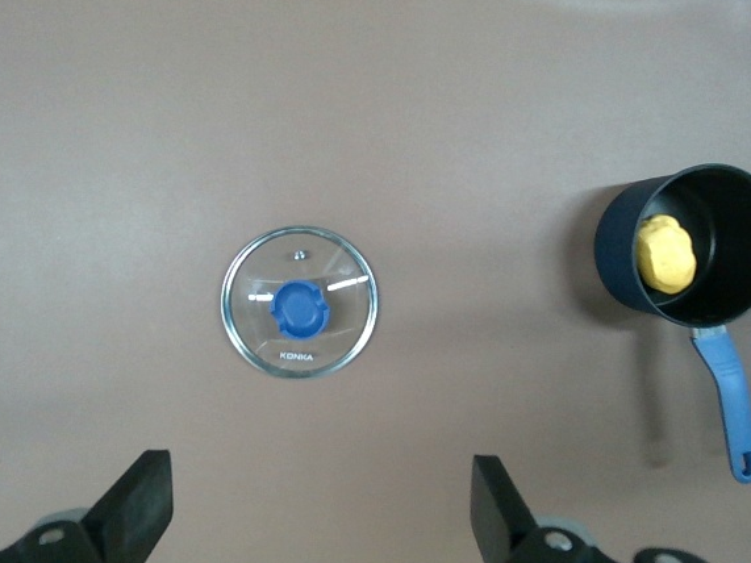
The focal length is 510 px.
Q1. How much reach is still needed along the approach axis to get level with the blue knob at (300, 311) (centimeters)? Round it. Answer in a sentence.
A1. Ignoring sideways offset, the blue knob at (300, 311) is ahead of the fingertips along the approach axis by 35 cm.

Q2. sideways and vertical correction to aim the gripper at the blue knob at (300, 311) (centimeters)? Round it. Answer in a sentence.
A2. Lining up the fingers on the blue knob at (300, 311) means moving them 4 cm to the left and 1 cm up.

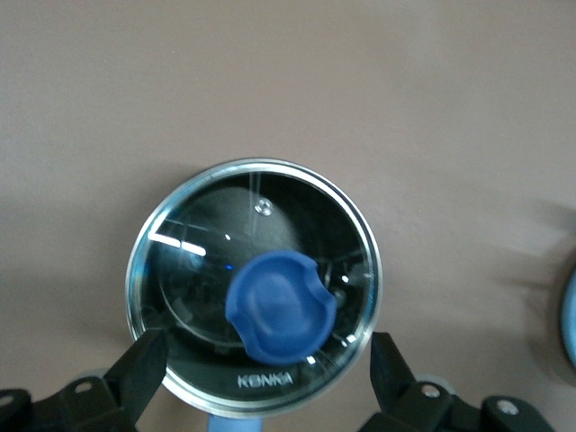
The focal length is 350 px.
Q3. How much reach is still needed along the approach axis to get level with the blue knob at (281, 310) (centimeters)? Round it. Answer in a sentence.
A3. Ignoring sideways offset, the blue knob at (281, 310) is ahead of the fingertips along the approach axis by 3 cm.

Q4. sideways and vertical correction to aim the gripper at the blue knob at (281, 310) (centimeters)? Round it. Answer in a sentence.
A4. Lining up the fingers on the blue knob at (281, 310) means moving them 0 cm to the right and 1 cm up.

